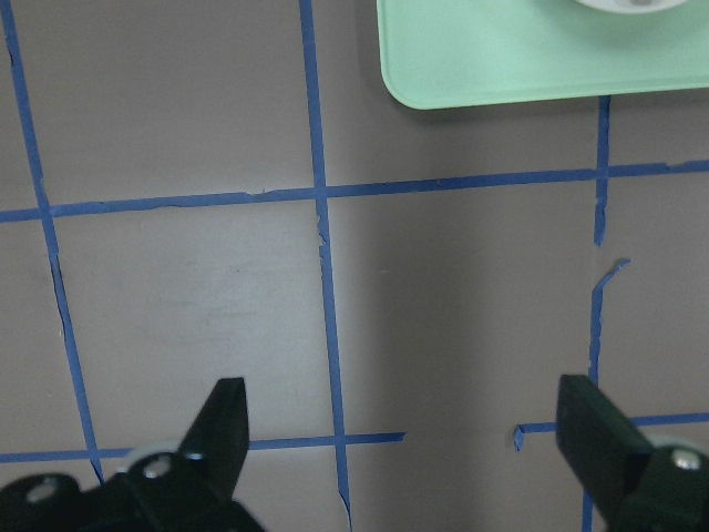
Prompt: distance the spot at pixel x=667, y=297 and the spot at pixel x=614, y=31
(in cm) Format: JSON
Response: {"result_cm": 23}

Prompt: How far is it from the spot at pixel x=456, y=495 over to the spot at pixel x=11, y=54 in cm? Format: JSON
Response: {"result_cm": 56}

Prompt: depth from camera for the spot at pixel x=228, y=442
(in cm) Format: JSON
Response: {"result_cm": 13}

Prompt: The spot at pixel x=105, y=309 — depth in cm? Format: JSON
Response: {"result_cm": 47}

